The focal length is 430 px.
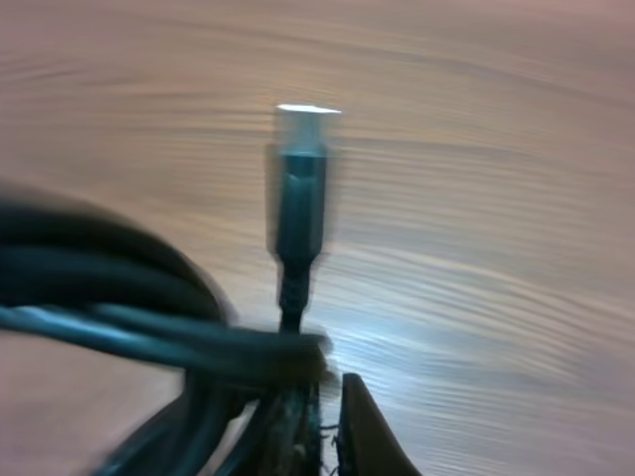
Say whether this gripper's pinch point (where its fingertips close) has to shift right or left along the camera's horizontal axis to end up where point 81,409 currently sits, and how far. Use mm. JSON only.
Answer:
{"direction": "left", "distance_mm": 161}

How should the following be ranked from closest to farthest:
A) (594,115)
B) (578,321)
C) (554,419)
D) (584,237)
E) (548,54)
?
(554,419)
(578,321)
(584,237)
(594,115)
(548,54)

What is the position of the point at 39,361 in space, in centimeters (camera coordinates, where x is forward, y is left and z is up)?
(30.4, 19.2, -8.6)

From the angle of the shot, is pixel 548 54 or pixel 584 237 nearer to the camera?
pixel 584 237

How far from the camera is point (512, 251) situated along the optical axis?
0.33 metres

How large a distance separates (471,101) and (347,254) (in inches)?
7.80

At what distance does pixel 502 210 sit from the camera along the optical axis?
0.35m

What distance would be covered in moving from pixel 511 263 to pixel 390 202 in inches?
4.17

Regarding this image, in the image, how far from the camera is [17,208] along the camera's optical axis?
35.2cm

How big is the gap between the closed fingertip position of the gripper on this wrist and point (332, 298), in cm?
22.5

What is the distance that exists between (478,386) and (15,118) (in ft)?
1.48

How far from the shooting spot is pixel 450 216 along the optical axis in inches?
13.64

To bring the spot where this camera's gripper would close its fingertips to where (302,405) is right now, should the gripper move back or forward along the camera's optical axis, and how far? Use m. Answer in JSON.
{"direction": "back", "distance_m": 0.019}

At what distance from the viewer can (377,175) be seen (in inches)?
14.33

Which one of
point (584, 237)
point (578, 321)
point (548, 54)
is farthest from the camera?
point (548, 54)

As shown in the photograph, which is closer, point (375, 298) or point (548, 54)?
point (375, 298)

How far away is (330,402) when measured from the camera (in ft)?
0.95

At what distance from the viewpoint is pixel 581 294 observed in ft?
1.04

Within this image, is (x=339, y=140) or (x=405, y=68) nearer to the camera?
(x=339, y=140)

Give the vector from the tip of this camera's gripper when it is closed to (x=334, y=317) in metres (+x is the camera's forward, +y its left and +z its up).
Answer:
(0.218, -0.008, -0.024)

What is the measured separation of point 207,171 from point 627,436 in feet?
1.21

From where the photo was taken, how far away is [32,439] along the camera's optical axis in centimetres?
28.4

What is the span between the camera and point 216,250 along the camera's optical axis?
337mm

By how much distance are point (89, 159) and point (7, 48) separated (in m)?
0.17

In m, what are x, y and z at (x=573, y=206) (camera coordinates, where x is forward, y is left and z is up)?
(0.349, -0.215, 0.026)

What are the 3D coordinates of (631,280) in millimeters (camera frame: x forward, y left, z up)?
(321, -245, -33)

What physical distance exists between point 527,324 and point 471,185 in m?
0.12
